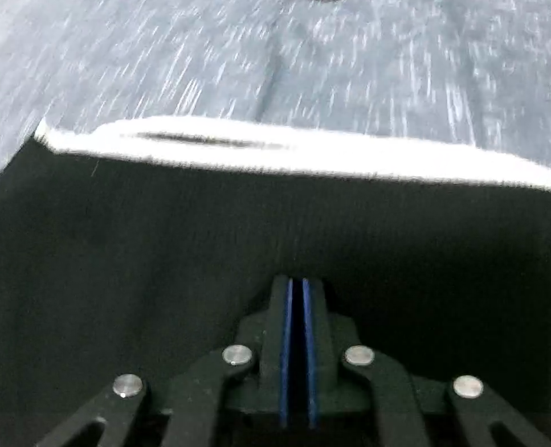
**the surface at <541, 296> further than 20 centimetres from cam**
no

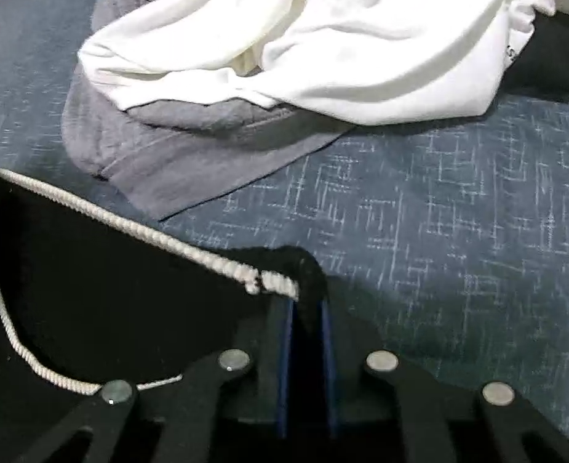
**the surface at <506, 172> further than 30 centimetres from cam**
no

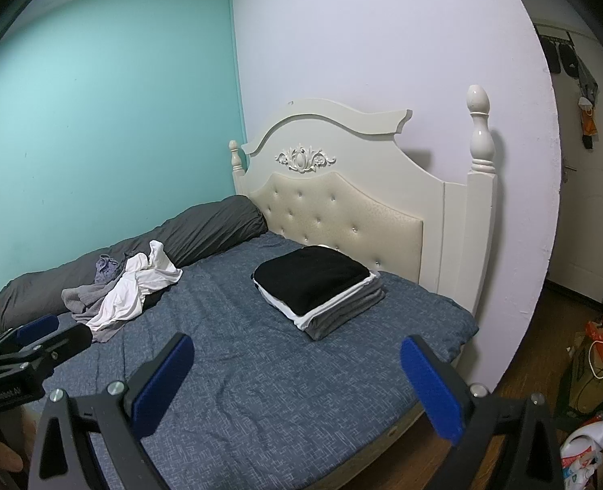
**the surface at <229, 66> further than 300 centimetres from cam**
no

